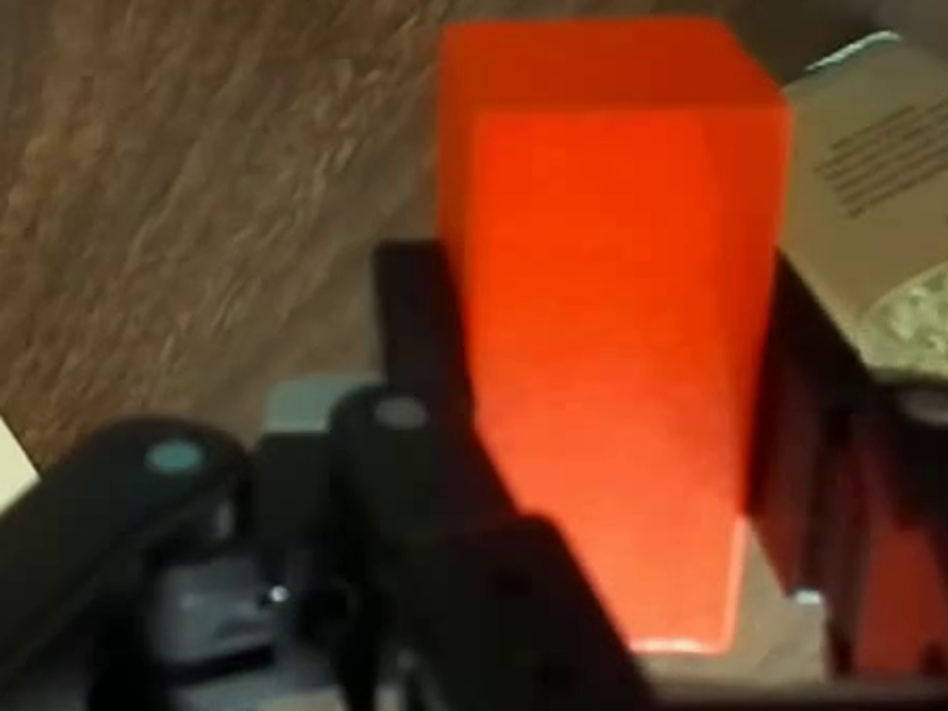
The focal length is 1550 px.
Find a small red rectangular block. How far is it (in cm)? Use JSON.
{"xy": [609, 119], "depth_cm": 14.4}
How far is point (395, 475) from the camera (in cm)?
11.8
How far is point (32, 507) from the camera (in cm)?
11.4
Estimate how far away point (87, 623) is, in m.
0.102
